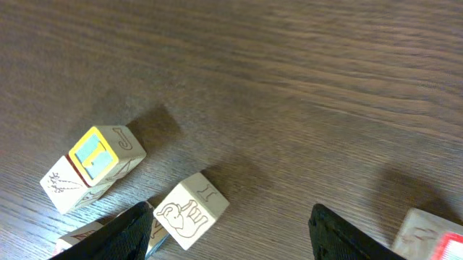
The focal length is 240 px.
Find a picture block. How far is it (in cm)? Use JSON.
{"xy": [192, 208], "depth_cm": 13.4}
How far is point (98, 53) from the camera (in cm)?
18.6
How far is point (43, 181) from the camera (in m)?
0.162
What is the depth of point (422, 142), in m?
0.131
